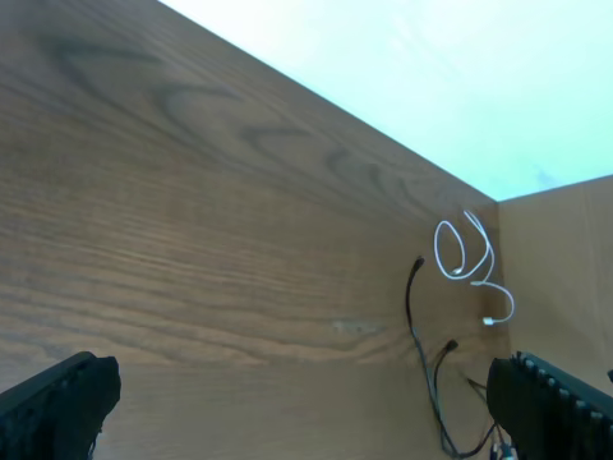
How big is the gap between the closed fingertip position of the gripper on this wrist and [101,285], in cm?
29.2

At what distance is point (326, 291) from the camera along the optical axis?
51.6 centimetres

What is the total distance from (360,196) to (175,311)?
32.2cm

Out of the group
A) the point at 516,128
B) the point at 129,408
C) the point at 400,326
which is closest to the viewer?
the point at 129,408

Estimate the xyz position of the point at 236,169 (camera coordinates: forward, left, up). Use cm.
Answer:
(45.2, 7.6, 6.6)

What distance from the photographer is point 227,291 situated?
41.7 centimetres

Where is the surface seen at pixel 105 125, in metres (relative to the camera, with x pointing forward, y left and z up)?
(0.361, 0.176, 0.091)

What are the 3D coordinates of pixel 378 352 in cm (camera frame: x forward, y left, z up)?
(56.6, -9.8, -16.7)

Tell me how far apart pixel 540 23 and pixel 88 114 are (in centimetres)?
47.7

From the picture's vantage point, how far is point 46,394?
0.071 m

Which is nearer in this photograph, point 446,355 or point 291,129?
point 291,129

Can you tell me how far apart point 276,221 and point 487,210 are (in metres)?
0.612

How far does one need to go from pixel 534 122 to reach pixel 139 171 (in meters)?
0.587

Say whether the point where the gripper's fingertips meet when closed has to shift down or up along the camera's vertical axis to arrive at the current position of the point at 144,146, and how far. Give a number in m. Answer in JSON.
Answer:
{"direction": "up", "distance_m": 0.111}

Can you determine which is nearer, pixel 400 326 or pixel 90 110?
pixel 90 110

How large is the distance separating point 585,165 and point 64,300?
0.869 m

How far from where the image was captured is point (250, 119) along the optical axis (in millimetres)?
479

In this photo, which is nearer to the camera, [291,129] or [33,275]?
[33,275]

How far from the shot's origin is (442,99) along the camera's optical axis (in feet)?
1.930

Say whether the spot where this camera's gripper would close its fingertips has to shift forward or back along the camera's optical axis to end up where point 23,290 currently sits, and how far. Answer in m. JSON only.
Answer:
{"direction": "forward", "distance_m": 0.203}

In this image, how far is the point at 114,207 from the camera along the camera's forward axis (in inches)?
13.93

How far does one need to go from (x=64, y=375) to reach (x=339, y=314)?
463 mm

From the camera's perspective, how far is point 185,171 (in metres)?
0.408

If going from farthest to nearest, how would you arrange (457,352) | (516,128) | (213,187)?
(457,352), (516,128), (213,187)

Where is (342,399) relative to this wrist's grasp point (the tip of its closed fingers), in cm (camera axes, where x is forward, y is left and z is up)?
(40.8, -4.5, -17.2)

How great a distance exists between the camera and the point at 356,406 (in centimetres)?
51.7

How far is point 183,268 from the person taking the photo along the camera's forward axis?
0.388 m
